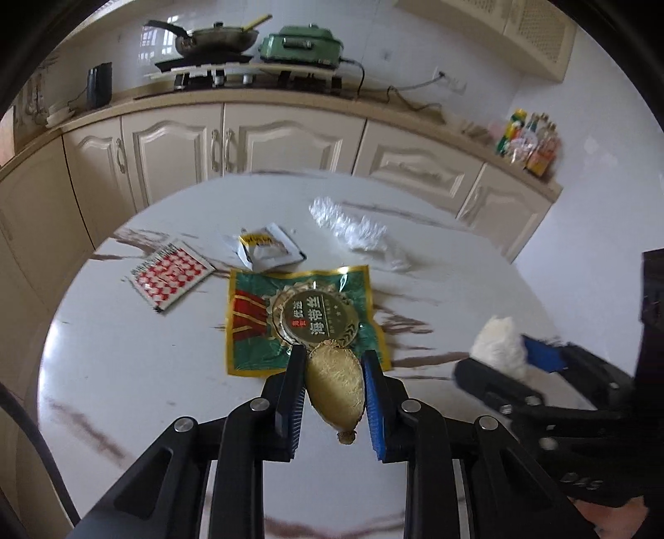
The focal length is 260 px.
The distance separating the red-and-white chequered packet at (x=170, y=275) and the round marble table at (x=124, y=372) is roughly 0.09 m.
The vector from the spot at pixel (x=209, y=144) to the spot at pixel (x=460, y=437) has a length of 0.80 m.
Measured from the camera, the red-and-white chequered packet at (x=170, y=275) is 0.18 m away.
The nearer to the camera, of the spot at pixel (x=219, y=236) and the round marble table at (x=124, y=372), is the round marble table at (x=124, y=372).
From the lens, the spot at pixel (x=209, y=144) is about 0.59 m away.
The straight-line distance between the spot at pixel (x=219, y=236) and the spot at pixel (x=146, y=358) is 0.13 m.
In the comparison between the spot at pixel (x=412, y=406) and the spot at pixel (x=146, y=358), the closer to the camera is the spot at pixel (x=412, y=406).
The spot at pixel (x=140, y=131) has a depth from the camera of 0.51 m.
